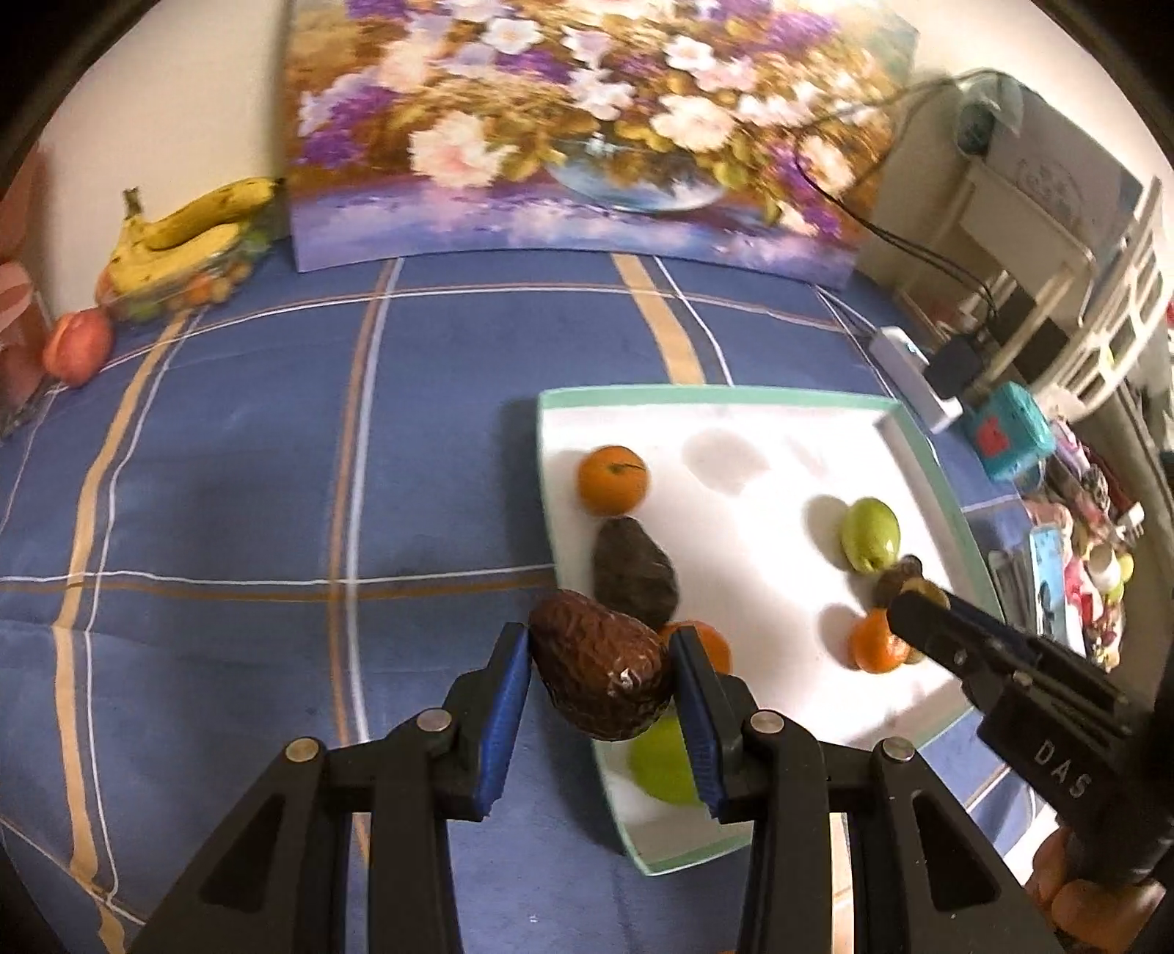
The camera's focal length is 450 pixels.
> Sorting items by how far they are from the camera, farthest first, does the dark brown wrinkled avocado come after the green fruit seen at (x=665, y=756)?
yes
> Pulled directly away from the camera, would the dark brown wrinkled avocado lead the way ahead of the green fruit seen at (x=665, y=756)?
no
